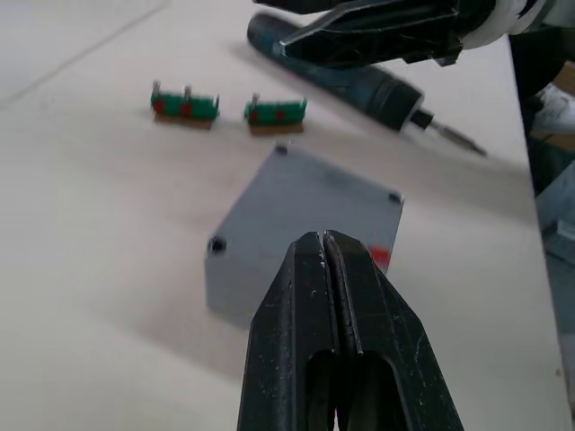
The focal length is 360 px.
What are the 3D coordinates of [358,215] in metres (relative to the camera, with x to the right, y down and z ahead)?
(0.033, 0.000, 0.167)

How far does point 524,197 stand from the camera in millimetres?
284

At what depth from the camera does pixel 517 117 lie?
0.36m

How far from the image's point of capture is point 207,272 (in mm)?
148

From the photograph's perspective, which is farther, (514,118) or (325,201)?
(514,118)

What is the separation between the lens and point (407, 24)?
0.516ft

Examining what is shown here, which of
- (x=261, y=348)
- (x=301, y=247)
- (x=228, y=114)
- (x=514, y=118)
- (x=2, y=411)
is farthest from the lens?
(x=514, y=118)

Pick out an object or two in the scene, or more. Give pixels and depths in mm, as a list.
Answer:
- electric screwdriver (354, 76): 293 mm
- lid (310, 201): 166 mm

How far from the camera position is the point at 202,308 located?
18.1 cm

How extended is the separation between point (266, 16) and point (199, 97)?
0.12m

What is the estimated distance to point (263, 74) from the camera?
32.2cm

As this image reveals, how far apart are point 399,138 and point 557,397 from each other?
20.4cm

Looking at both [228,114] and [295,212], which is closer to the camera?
[295,212]

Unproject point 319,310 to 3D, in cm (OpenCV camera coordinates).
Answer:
(0.6, 1.7, 6.3)

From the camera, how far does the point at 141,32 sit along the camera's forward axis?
327mm

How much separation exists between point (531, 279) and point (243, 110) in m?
0.24

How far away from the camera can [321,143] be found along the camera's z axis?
27.9 centimetres

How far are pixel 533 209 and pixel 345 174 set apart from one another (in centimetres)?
19.2
